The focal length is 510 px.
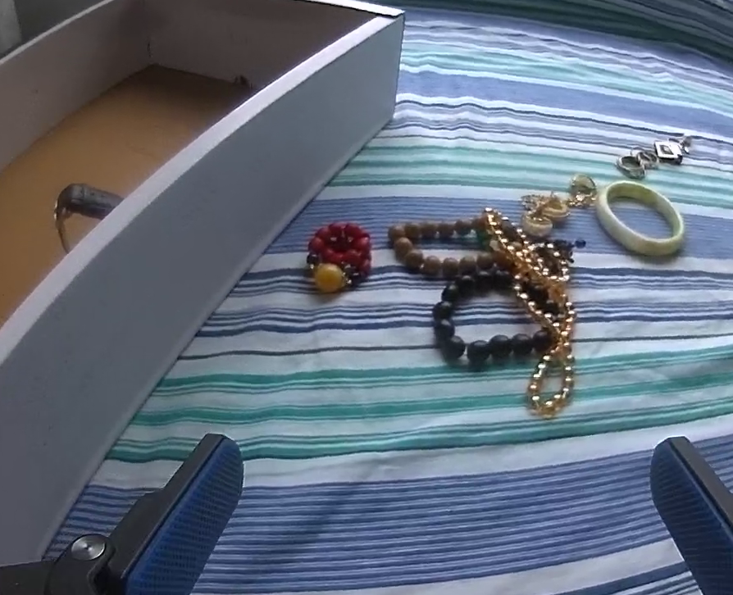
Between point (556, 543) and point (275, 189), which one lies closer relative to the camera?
point (556, 543)

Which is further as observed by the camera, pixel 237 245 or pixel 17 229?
pixel 17 229

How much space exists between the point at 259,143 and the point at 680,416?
289 millimetres

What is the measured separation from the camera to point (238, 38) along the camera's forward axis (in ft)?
1.368

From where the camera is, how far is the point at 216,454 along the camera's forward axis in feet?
0.340

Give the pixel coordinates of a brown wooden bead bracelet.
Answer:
(434, 247)

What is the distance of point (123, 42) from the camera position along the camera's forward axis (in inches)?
17.56

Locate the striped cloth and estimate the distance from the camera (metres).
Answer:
[530,494], 0.227 metres

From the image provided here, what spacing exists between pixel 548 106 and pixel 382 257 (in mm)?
274

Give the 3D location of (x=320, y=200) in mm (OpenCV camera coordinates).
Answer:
(-33, -69, 357)

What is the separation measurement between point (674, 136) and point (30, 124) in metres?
0.657

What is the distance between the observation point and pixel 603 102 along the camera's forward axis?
47.8 centimetres

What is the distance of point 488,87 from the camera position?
0.474m

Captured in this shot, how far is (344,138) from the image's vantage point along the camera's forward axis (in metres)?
0.361

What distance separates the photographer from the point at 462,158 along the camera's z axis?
392 mm

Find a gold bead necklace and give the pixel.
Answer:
[566,337]

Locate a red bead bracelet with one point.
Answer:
[339,251]

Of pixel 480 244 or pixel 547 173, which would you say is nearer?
pixel 480 244

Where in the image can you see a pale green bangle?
[639,218]

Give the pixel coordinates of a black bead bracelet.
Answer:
(489, 334)

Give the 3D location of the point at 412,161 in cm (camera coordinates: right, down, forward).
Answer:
(3.5, -10.7, 38.7)

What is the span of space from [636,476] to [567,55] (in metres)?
0.528

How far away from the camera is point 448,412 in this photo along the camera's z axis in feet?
0.843
